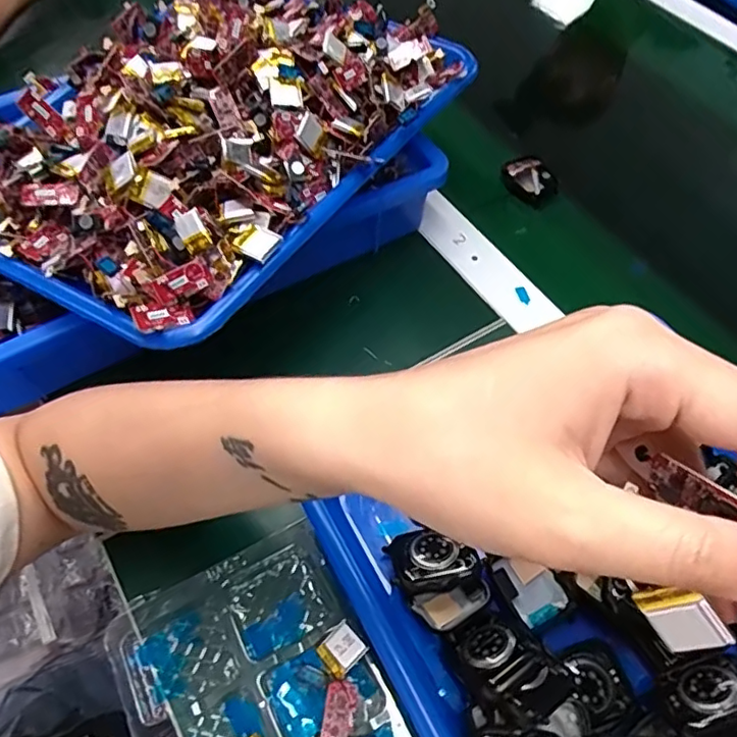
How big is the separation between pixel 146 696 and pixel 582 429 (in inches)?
10.38

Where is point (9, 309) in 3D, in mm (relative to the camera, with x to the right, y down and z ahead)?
(-244, -40, 406)

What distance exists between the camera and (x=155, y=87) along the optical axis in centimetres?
37.1

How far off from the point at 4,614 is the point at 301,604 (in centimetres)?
71.2

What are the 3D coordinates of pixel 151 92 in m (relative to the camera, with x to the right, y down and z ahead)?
(-0.134, -0.170, 0.374)

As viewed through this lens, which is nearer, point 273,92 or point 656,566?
point 656,566

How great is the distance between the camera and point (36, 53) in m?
0.706

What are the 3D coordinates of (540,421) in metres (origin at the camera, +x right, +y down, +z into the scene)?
(0.041, 0.013, 0.140)

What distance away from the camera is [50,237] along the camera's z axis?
14.33 inches

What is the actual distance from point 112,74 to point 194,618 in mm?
338

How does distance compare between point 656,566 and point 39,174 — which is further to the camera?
point 39,174

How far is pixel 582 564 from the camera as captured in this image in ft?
0.441

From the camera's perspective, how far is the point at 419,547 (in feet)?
0.981

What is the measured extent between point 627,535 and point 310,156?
0.300 meters

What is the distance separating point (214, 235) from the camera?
1.056 ft

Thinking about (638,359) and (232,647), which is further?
(232,647)

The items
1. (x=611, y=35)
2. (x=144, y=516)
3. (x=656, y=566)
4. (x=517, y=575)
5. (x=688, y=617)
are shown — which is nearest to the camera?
(x=656, y=566)

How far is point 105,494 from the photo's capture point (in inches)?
10.11

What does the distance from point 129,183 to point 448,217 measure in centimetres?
22.9

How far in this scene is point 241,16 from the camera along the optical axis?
0.374 meters

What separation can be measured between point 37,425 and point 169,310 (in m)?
0.081

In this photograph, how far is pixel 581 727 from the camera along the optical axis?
0.255 m

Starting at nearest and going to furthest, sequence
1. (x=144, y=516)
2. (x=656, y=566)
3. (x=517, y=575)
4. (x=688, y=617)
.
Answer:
(x=656, y=566) < (x=688, y=617) < (x=144, y=516) < (x=517, y=575)
